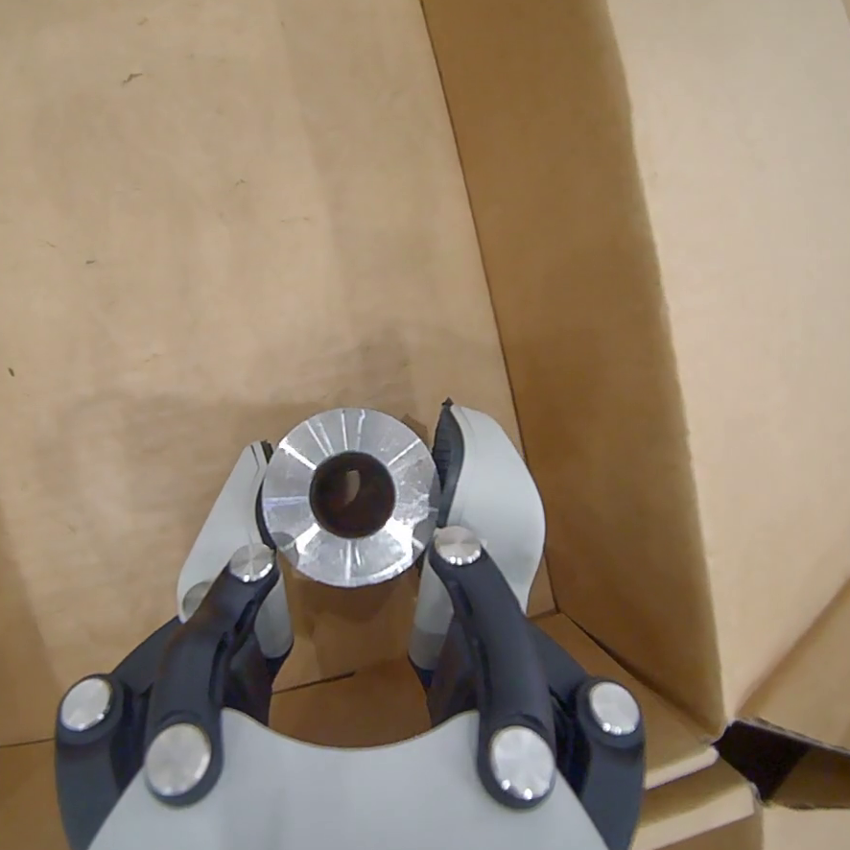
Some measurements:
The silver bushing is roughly 3.8 centimeters across.
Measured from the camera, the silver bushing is 10.0 centimeters away.
